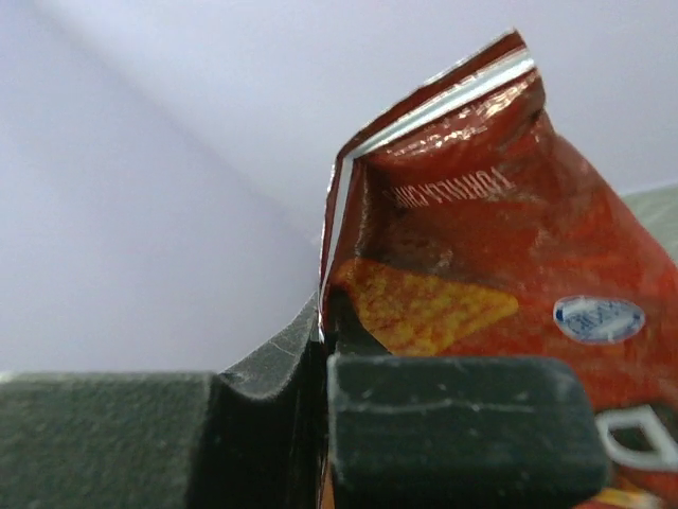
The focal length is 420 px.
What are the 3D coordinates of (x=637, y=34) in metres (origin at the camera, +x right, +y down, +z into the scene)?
(0.353, -0.263, 0.501)

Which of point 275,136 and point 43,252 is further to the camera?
point 275,136

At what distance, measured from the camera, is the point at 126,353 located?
2.302ft

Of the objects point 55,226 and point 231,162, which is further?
point 231,162

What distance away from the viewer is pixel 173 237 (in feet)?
2.625

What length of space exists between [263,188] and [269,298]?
0.835 feet

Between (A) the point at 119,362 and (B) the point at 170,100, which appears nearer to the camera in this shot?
(A) the point at 119,362

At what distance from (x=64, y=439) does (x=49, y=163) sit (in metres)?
0.786

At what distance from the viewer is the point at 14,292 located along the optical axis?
1.951 feet

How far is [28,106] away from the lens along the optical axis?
0.645 metres

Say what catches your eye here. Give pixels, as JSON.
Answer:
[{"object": "red chip packet", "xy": [477, 276]}]

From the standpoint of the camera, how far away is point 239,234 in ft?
3.037

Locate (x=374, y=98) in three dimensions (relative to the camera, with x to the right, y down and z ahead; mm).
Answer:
(45, -249, 675)

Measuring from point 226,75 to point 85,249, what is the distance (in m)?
0.374

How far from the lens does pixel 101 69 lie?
0.742 metres

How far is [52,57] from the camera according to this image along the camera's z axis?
0.684 m

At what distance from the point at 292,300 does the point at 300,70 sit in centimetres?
54.4

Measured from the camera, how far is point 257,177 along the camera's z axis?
934 millimetres
